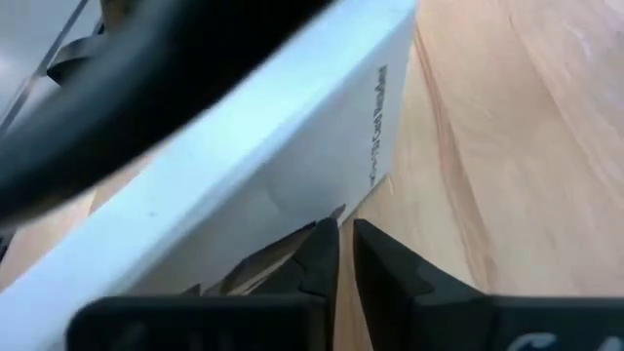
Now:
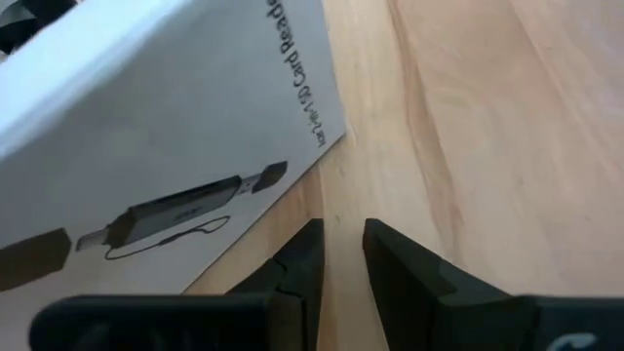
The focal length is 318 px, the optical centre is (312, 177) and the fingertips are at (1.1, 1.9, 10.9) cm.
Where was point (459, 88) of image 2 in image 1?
[490, 144]
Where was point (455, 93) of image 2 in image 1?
[487, 148]
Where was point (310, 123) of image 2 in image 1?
[371, 169]
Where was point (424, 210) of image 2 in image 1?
[458, 255]
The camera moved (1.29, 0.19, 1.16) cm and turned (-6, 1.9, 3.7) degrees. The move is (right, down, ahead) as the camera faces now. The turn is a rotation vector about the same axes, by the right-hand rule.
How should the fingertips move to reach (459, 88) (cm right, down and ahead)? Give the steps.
In image 1: (490, 144)
Lens distortion: small
Corrected for the turn = (490, 144) rotated by (6, -1.9, -3.7) degrees = (476, 100)
Disparity in x = 476 - 459 = 17 px
Pixels from centre = 476 - 312 = 164 px
Depth = (focal length * move right - pixels from centre * move ahead) / disparity = (318 * 1.29 - 164 * 1.16) / 17 = (410.22 - 190.24) / 17 = 219.98 / 17 = 12.9 cm
Right of the camera = (x - centre x) * depth / focal length = (459 - 312) * 12.9 / 318 = 6.0 cm
Down from the camera = (y - centre y) * depth / focal length = (88 - 177) * 12.9 / 318 = -3.6 cm
Offset = (right, down, depth) - fingertips = (6.0, -3.6, 12.9) - (1.1, 1.9, 10.9) = (4.9, -5.5, 2.0) cm
Is that point where the fingertips would close? no
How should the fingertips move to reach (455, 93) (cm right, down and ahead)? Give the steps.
In image 1: (487, 148)
Lens distortion: small
Corrected for the turn = (487, 148) rotated by (6, -1.9, -3.7) degrees = (473, 104)
Disparity in x = 473 - 455 = 18 px
Pixels from centre = 473 - 312 = 161 px
Depth = (focal length * move right - pixels from centre * move ahead) / disparity = (318 * 1.29 - 161 * 1.16) / 18 = (410.22 - 186.76) / 18 = 223.46 / 18 = 12.4 cm
Right of the camera = (x - centre x) * depth / focal length = (455 - 312) * 12.4 / 318 = 5.6 cm
Down from the camera = (y - centre y) * depth / focal length = (93 - 177) * 12.4 / 318 = -3.3 cm
Offset = (right, down, depth) - fingertips = (5.6, -3.3, 12.4) - (1.1, 1.9, 10.9) = (4.5, -5.2, 1.5) cm
Is that point where the fingertips would close? no
